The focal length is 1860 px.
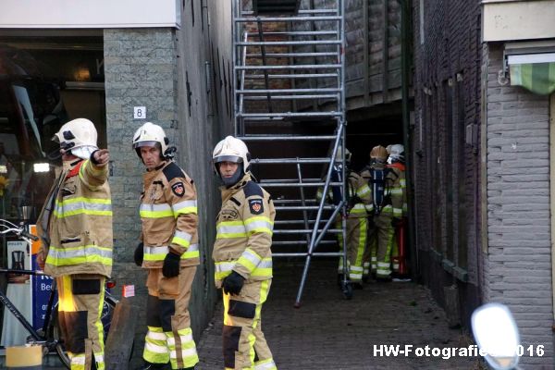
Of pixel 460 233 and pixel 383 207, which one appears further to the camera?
pixel 383 207

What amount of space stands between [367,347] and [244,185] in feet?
17.3

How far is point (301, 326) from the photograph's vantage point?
66.3ft

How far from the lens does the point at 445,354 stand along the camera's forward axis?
1716cm

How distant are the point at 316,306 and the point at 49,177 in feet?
21.8

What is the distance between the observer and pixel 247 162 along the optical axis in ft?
43.4

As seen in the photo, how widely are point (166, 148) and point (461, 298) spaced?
5.55 meters

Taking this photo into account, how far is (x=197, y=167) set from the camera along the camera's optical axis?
18.7 metres

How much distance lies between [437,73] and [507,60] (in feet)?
25.0

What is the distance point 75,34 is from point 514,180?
3.93 m

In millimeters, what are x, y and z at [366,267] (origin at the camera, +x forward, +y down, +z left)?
(27484, 1221, -1316)

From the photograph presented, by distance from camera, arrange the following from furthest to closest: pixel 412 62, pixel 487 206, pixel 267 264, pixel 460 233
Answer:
pixel 412 62, pixel 460 233, pixel 487 206, pixel 267 264

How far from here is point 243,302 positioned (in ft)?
41.7

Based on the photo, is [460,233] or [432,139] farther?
[432,139]

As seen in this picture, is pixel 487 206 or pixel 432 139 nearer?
pixel 487 206

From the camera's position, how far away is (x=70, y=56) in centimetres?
1728

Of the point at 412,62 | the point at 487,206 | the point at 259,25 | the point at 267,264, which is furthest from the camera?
the point at 412,62

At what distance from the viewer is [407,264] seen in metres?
28.4

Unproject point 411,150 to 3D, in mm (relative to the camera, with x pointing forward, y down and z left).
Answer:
(28861, -537, -2070)

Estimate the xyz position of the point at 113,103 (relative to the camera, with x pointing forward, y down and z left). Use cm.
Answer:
(1562, -69, 138)

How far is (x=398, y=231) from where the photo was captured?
28.1 meters

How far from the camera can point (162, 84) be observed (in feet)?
51.3

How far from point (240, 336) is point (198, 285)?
213 inches
